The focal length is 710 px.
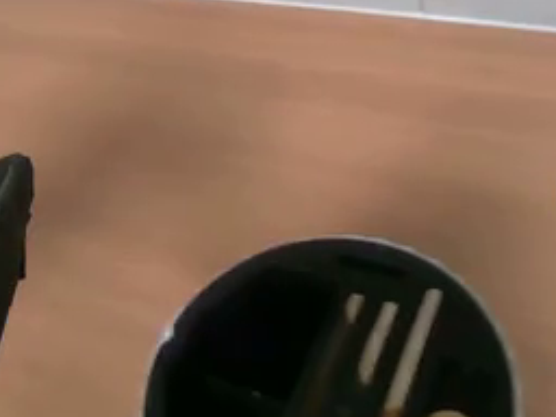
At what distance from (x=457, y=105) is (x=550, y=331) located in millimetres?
255

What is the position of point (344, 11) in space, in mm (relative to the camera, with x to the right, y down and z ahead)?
(70, -211, 761)

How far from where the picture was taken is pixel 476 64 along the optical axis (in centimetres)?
69.5

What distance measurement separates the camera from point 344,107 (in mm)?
713

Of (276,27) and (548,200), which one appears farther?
(276,27)

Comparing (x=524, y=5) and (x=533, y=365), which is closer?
(x=533, y=365)

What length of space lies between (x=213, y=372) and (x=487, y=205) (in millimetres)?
357

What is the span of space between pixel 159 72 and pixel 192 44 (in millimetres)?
51

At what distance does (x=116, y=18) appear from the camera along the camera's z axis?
872 millimetres

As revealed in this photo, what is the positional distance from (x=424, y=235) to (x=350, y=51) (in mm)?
252

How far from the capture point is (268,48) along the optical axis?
778 mm

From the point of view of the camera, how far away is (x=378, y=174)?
643mm

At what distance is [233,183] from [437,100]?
0.697ft

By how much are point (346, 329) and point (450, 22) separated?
1.690 ft

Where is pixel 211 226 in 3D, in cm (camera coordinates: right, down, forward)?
(-6.1, 1.7, 63.5)

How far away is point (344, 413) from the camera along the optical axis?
0.282 metres

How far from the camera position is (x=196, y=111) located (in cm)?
75.5

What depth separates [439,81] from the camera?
2.298 ft

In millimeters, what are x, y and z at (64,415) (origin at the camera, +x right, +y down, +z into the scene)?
(-161, 156, 527)

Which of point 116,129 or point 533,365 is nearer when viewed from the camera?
point 533,365

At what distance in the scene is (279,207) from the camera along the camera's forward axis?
63.8 centimetres
